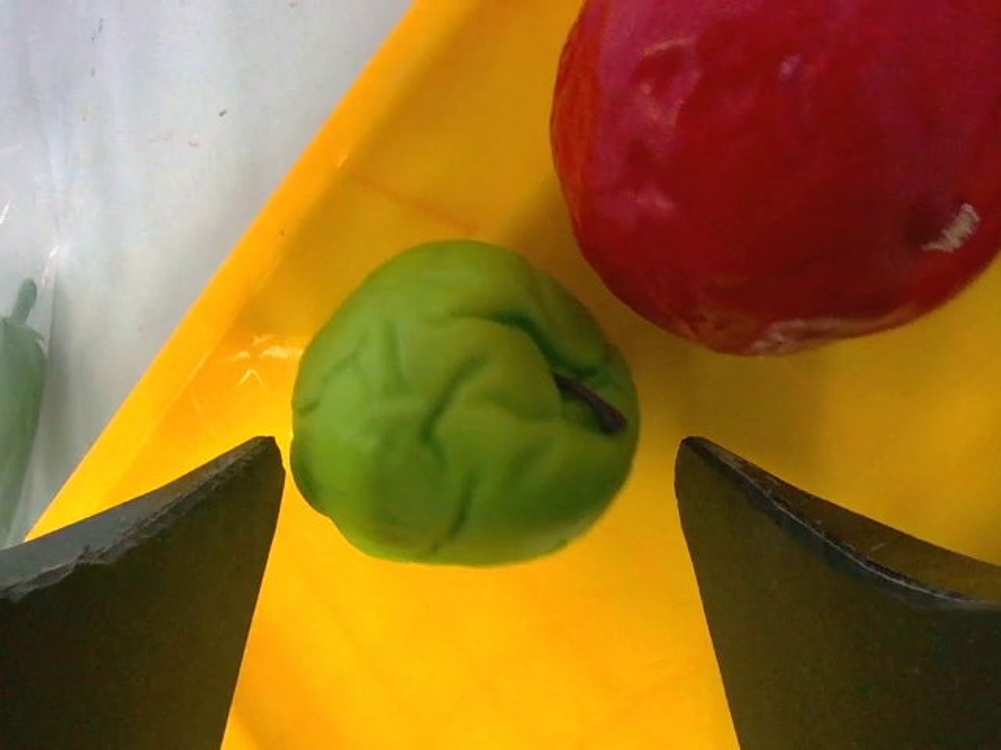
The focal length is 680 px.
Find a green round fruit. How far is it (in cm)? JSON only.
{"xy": [462, 399], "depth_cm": 11.3}
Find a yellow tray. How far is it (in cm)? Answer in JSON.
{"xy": [470, 657], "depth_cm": 17.9}
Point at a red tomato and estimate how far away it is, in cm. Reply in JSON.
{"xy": [798, 157], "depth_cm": 8.3}
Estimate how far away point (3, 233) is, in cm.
26.3
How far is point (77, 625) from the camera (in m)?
0.07
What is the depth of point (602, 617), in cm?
16.4
